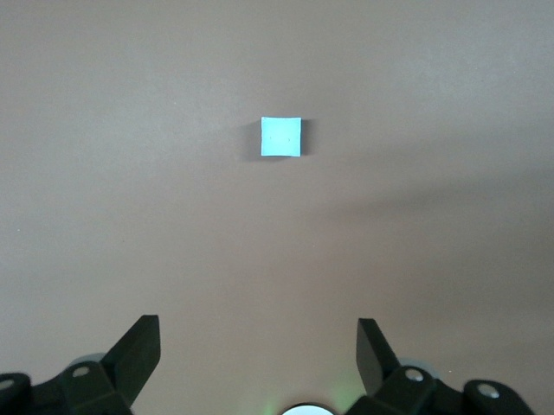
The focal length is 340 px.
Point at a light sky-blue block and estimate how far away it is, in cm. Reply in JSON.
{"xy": [280, 131], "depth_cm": 53.6}
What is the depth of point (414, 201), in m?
0.591
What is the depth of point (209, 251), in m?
0.618
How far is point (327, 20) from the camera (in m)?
0.533
